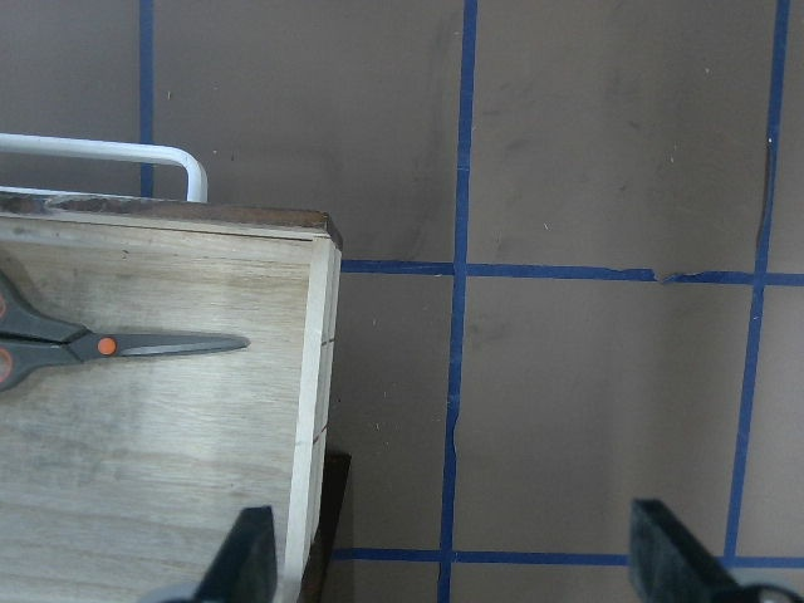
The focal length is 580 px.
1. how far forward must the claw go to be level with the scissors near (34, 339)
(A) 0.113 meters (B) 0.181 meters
(B)
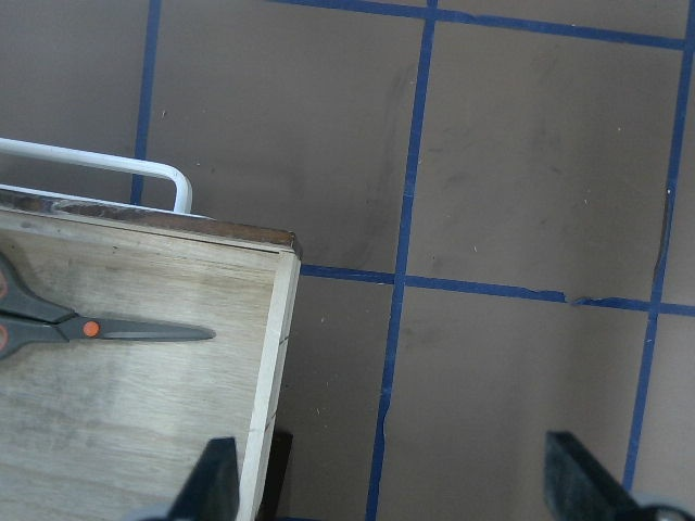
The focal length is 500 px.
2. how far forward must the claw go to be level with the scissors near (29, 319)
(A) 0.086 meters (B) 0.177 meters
(B)
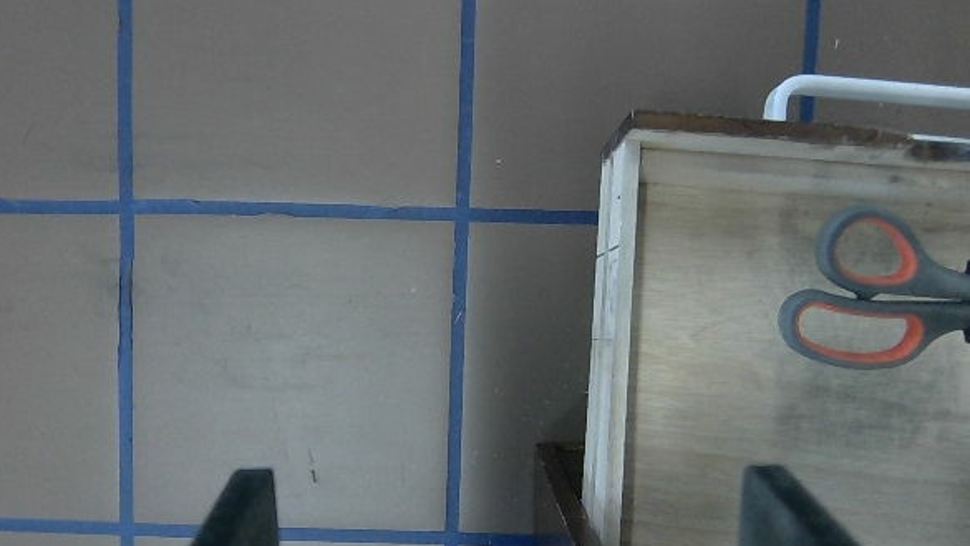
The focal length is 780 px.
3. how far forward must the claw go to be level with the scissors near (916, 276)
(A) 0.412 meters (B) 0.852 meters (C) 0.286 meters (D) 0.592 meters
(C)
